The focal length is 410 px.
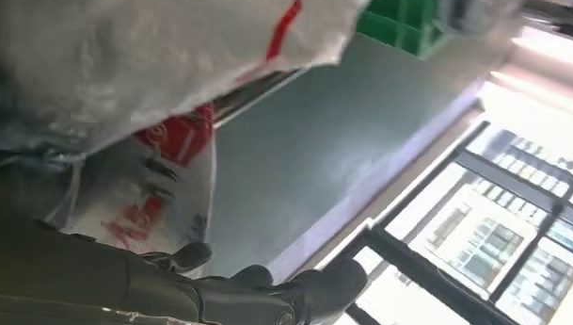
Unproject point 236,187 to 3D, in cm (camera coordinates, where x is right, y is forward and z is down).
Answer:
(-5.8, 46.5, 2.9)

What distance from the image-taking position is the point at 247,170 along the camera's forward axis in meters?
0.461

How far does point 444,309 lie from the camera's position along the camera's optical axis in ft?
9.219

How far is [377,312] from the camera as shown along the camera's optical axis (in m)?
2.811

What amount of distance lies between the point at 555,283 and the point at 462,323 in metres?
0.701

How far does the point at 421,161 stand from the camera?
10.396ft

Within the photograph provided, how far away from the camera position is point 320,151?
0.557 m

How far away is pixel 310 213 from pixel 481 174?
305.2 cm

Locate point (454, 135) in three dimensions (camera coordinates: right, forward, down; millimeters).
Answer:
(1345, 3354, -217)

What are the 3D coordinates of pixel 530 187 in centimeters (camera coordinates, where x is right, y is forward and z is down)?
(184.7, 319.7, 19.6)

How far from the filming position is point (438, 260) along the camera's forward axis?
9.829 ft

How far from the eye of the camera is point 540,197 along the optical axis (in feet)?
10.341

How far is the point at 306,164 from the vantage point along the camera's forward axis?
551mm

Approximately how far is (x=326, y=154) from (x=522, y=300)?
282.3cm

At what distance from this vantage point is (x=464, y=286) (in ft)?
9.366

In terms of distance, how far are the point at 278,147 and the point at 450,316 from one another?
2764 millimetres
